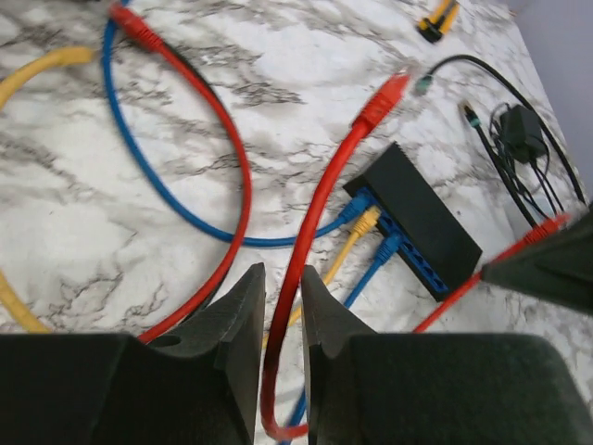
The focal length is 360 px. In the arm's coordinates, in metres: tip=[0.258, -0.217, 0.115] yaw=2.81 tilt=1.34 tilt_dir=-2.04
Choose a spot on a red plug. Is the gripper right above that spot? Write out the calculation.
Red plug: pixel (131, 23)
Spot straight below the gripper: (207, 314)
Offset right in the image ≈ -0.082 m
Offset up in the image ≈ 0.186 m
Image right, in the arm's axes = (cos(yaw), sin(yaw)) = (cos(2.81), sin(2.81)) = (-0.946, 0.326)
Image up, in the arm's axes = (-sin(yaw), cos(yaw)) = (-0.326, -0.946)
Move = offset right * image right + offset up * image up = -0.082 * (-0.946, 0.326) + 0.186 * (-0.326, -0.946) = (0.017, -0.203) m
New position = tip + move = (0.258, -0.217) + (0.017, -0.203) = (0.275, -0.420) m
Length of the move = sqrt(0.017^2 + (-0.203)^2) = 0.204 m
Lined up (within 0.02 m)? 0.204 >= 0.02, so no
